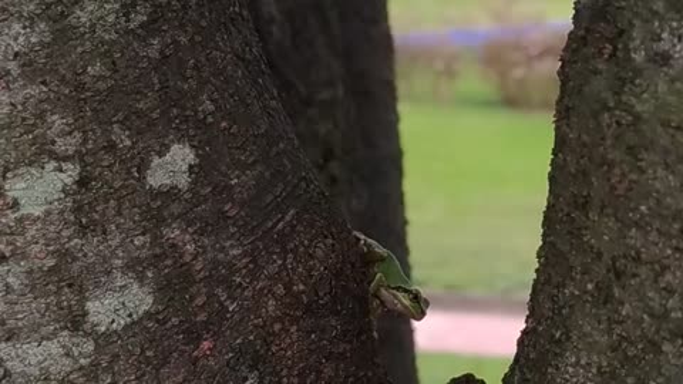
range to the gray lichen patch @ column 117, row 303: 79.1 centimeters.
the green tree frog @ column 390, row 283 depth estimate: 83.9 centimeters.
